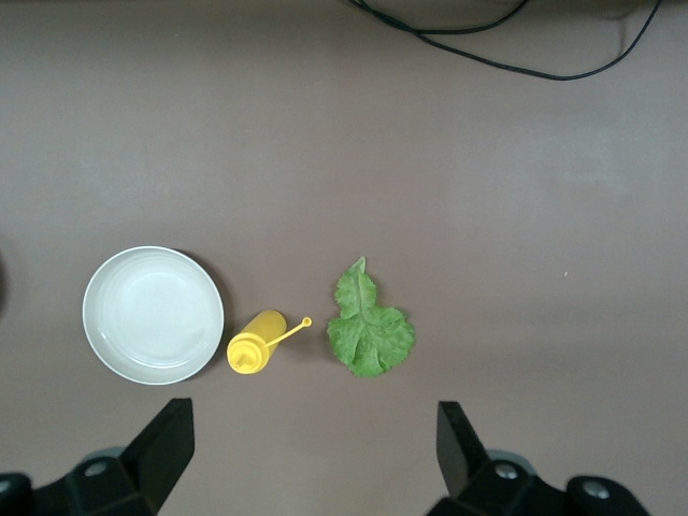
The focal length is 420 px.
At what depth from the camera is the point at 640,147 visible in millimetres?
584

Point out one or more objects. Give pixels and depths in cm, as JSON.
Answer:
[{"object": "lettuce", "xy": [372, 328], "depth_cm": 59.2}]

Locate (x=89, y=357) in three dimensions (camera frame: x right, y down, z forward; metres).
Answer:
(-0.380, 0.145, 0.611)

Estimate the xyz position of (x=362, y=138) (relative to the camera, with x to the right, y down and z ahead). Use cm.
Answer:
(2.3, -17.0, 58.2)

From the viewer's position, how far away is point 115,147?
58.4 centimetres

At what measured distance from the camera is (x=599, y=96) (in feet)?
1.894

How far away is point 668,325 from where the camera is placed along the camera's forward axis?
607 mm

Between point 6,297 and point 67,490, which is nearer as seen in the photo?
point 67,490

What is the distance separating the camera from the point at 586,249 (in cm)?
59.7

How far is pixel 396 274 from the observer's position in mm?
600

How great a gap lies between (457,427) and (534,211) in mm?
535

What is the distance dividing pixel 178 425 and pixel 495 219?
1.773ft

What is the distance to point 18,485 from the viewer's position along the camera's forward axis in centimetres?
10.5

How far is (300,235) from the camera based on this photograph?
1.952 feet

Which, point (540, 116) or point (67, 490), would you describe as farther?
point (540, 116)

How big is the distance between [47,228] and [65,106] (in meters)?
0.174

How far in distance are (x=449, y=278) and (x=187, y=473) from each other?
0.492 metres

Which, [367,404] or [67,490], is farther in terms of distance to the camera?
[367,404]
